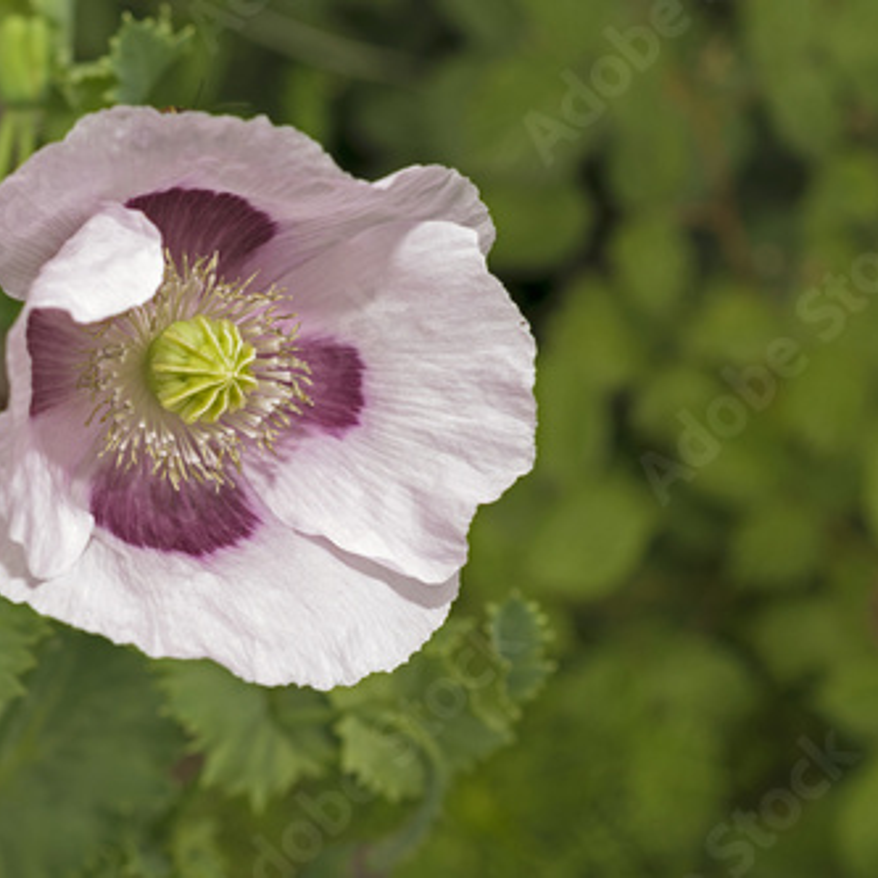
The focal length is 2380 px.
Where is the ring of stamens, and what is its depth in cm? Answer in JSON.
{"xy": [225, 402], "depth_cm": 36.6}
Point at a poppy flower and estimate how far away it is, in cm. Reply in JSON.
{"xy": [243, 394], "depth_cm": 38.0}
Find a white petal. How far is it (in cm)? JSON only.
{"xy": [196, 167], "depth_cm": 35.1}
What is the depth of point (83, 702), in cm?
43.4
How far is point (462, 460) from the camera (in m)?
0.369
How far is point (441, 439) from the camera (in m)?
0.372
